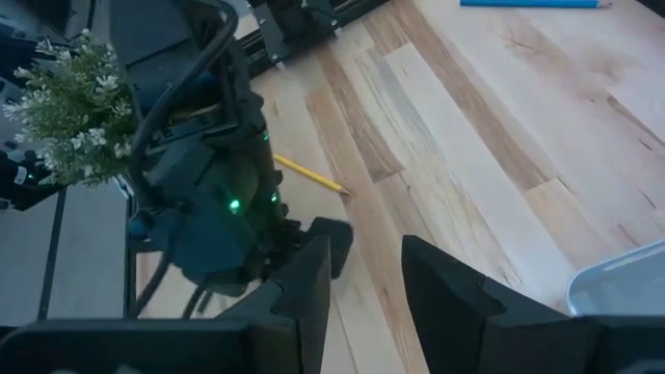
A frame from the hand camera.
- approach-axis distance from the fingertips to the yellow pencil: 35.3 centimeters.
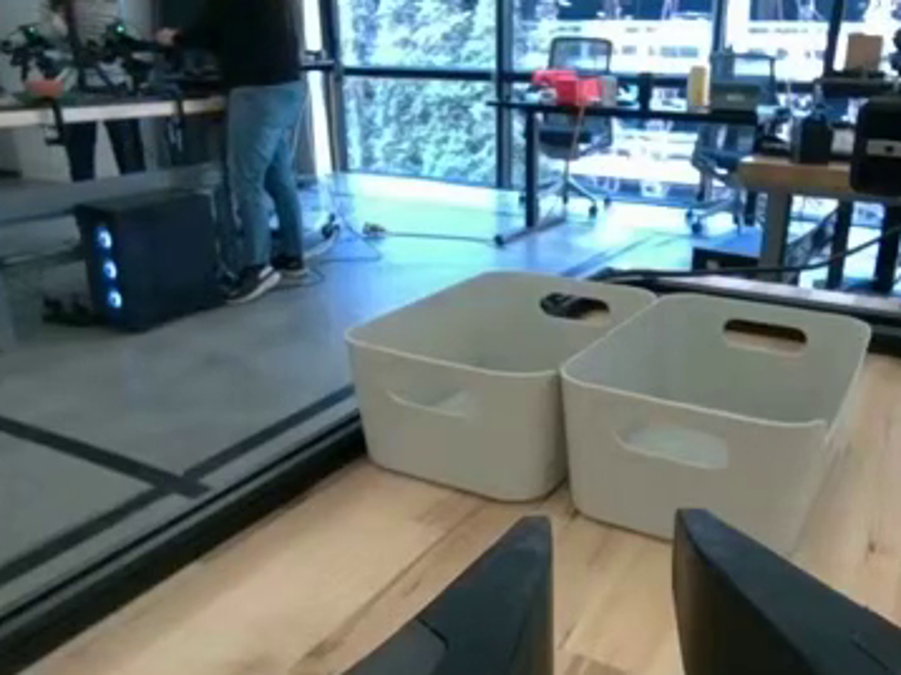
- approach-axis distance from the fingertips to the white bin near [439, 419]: 32.9 centimeters.
